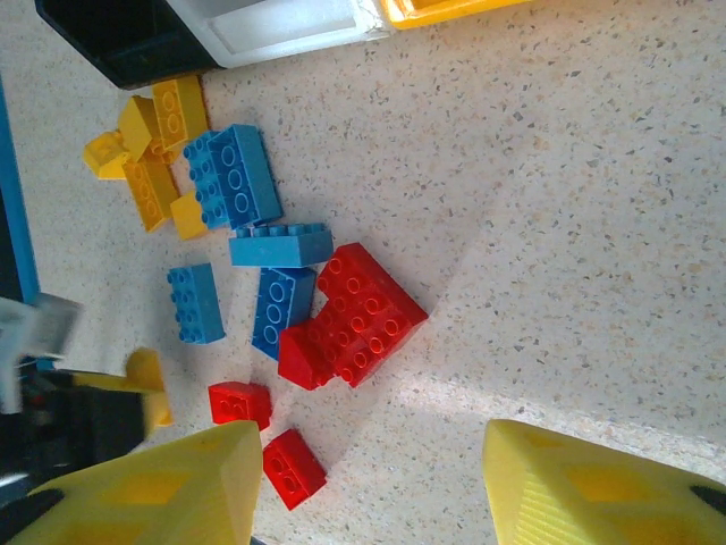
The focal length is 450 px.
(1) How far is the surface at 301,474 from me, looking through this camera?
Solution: ~315 millimetres
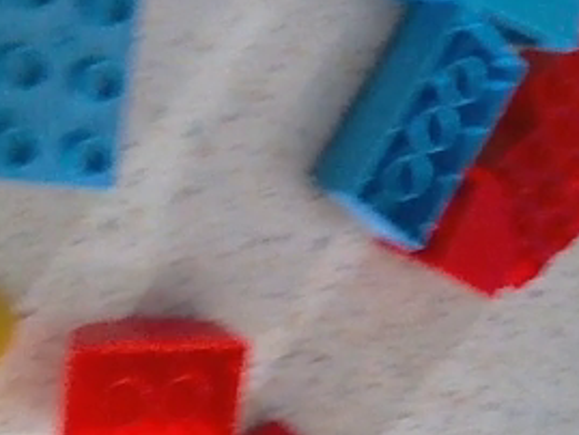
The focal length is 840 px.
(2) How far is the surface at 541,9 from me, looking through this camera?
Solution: ~235 millimetres
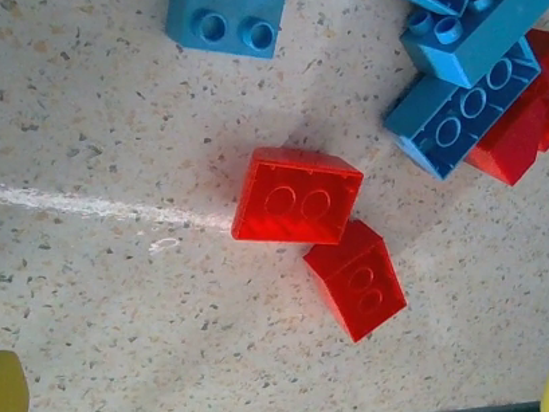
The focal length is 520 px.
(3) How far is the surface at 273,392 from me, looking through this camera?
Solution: ~275 millimetres
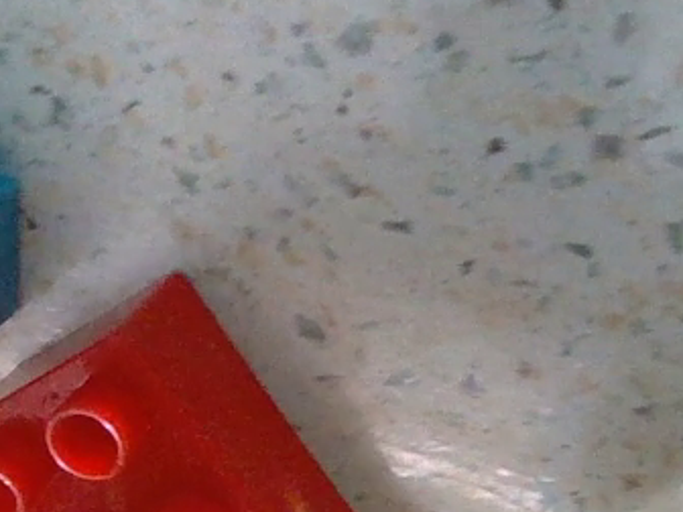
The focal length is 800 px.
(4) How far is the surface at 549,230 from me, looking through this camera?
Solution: ~90 millimetres
